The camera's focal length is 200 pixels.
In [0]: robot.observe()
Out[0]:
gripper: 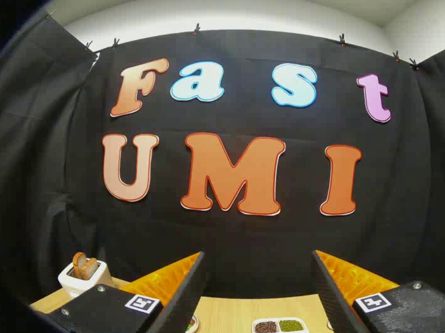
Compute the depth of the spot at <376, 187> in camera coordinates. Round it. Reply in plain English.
Close to 0.58 m.
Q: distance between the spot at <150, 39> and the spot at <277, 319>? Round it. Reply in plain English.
About 1.39 m.
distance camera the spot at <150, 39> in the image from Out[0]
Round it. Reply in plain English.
0.80 m or so.
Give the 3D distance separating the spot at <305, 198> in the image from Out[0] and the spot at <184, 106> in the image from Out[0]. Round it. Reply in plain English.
They're about 0.57 m apart.
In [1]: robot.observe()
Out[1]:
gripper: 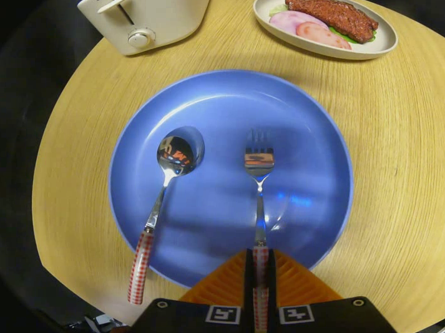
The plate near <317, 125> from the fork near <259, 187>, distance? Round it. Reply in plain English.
Close to 0.08 m.
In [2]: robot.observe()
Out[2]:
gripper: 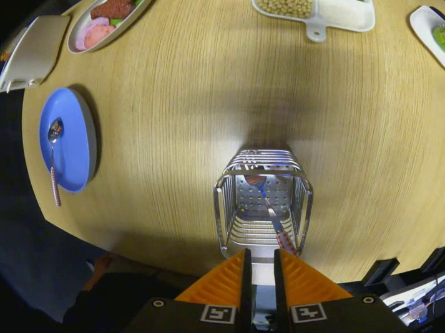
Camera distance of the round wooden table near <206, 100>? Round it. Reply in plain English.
Looks like 0.23 m.
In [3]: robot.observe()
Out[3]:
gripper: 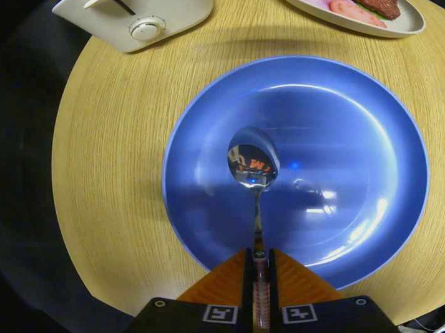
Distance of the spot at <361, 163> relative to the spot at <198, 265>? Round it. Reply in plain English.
~0.18 m
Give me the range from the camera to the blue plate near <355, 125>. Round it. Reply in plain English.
Looks like 0.13 m.
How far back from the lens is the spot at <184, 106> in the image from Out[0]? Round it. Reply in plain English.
0.72 m from the camera.
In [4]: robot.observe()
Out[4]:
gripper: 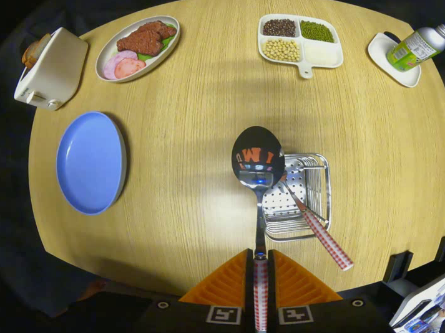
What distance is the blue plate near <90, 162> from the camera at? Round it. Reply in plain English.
The camera is 0.34 m from the blue plate near <90, 162>.
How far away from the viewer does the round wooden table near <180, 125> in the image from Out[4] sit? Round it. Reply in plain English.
Roughly 0.32 m from the viewpoint.
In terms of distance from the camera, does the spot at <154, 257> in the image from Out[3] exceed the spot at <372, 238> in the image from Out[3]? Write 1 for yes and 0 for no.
1
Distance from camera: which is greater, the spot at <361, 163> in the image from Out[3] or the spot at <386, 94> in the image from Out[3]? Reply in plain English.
The spot at <361, 163> in the image from Out[3], it's more distant.
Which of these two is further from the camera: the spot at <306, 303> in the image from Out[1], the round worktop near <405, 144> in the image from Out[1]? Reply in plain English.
The round worktop near <405, 144> in the image from Out[1] is more distant.
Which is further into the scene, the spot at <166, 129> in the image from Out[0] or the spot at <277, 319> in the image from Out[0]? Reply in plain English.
The spot at <166, 129> in the image from Out[0] lies farther out.
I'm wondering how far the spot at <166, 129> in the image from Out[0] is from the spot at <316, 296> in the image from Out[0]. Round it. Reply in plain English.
roughly 0.87 m
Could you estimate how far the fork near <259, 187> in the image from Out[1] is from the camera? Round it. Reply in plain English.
About 0.17 m.
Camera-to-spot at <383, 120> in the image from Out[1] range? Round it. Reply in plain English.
Close to 0.16 m.
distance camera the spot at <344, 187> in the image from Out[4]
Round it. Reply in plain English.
That's 0.27 m.
